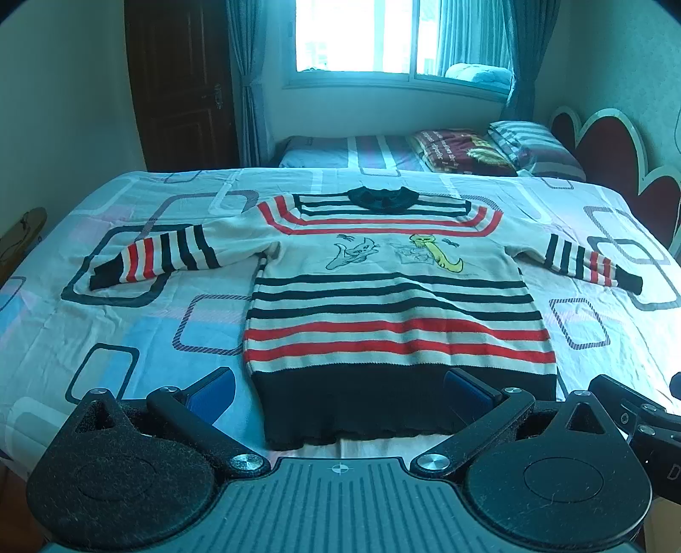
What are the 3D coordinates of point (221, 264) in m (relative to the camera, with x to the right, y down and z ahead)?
(-0.203, -0.056, 0.511)

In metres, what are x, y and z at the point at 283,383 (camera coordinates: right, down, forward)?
(-0.066, 0.100, 0.351)

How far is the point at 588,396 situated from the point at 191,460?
0.395ft

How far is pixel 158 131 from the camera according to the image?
1851 mm

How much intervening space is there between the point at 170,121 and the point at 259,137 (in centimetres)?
73.6

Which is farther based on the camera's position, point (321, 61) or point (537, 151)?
point (321, 61)

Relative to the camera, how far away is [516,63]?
5.044ft

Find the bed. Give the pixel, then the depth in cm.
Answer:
[127,323], 41.1 cm

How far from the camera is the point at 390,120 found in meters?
1.98

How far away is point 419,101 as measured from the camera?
188.5cm

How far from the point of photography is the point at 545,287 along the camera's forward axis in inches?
18.47

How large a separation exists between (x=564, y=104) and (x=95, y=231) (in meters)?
2.87

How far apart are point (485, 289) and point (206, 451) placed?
1.573 feet

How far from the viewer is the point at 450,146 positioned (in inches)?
62.91

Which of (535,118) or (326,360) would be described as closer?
(326,360)

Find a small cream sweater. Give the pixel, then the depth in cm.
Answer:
(396,306), 43.2 cm

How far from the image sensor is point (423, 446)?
299 millimetres

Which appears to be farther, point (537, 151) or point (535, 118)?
point (535, 118)

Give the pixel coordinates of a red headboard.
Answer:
(612, 158)

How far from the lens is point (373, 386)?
34.8 cm
